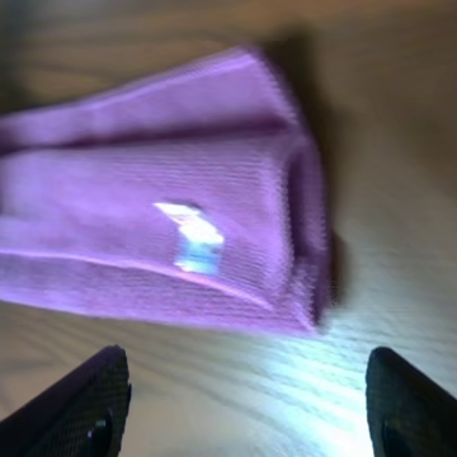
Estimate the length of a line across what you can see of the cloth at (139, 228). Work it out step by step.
Actual size ≈ 12.4 cm
Endpoints: (131, 317), (153, 77)
Size in pixels = √((153 − 131)² + (317 − 77)²) = 241 px
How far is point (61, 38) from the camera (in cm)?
25.6
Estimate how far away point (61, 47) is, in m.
0.257
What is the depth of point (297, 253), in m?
0.160
